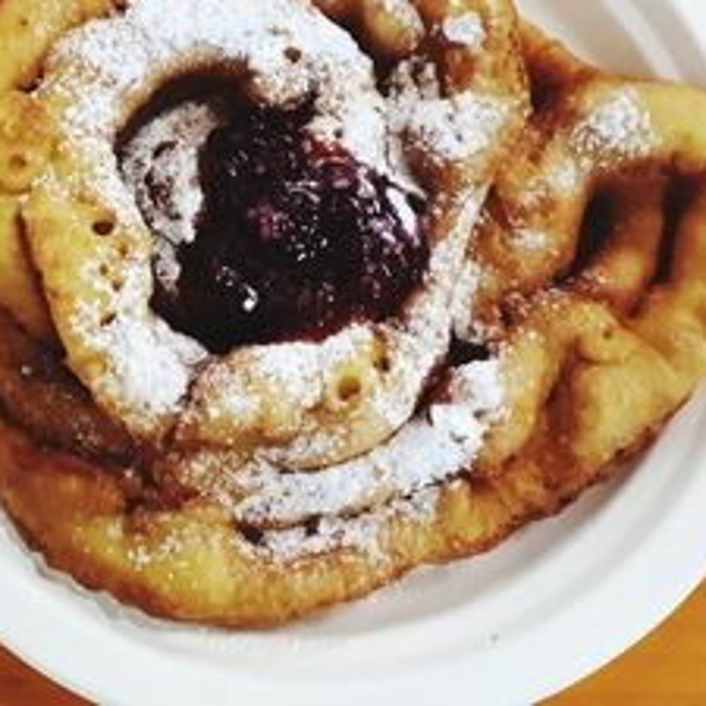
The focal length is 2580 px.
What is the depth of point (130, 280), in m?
0.565
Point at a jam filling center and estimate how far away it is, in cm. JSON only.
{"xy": [290, 236], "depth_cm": 58.3}
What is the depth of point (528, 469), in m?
0.588
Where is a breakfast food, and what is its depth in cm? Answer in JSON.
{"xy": [309, 243], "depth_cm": 58.3}
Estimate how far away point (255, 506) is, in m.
0.587
